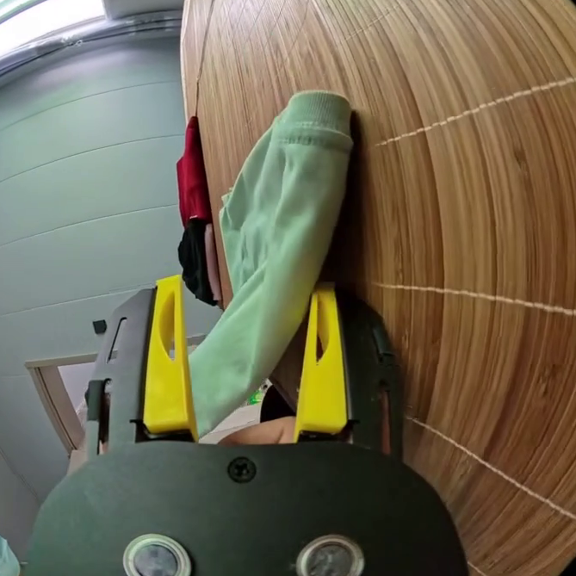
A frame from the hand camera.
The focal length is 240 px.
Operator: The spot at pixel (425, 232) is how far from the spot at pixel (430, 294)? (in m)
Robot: It comes to 0.027 metres.
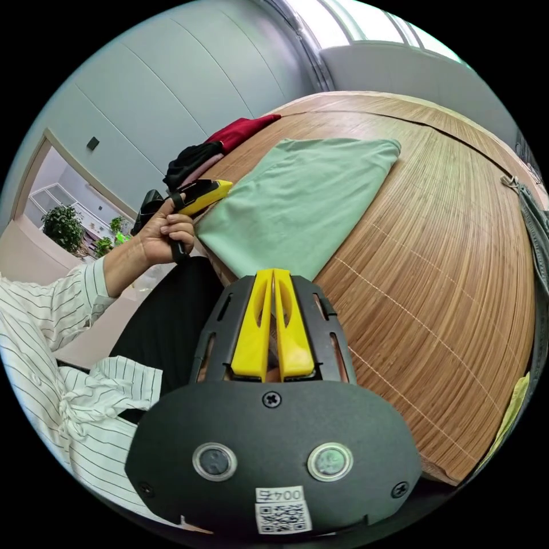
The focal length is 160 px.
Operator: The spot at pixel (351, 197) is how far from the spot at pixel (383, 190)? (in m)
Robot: It comes to 0.070 metres.
